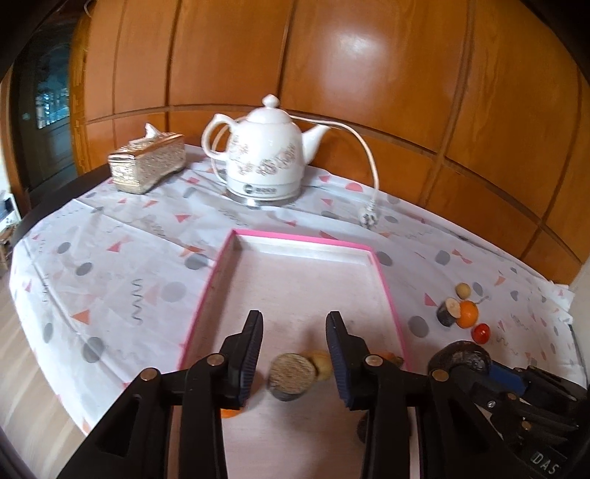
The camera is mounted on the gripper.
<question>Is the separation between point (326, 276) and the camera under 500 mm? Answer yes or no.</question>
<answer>Yes.</answer>
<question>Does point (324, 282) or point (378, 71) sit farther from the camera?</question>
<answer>Point (378, 71).</answer>
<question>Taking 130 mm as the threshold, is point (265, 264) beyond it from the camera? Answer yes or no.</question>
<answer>Yes.</answer>
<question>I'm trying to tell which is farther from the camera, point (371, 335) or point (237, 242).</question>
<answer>Point (237, 242).</answer>
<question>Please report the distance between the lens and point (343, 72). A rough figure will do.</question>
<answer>346 mm.</answer>
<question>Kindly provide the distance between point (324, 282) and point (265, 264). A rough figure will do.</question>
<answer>75 mm.</answer>
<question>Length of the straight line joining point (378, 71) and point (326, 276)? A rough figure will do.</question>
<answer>425 mm.</answer>
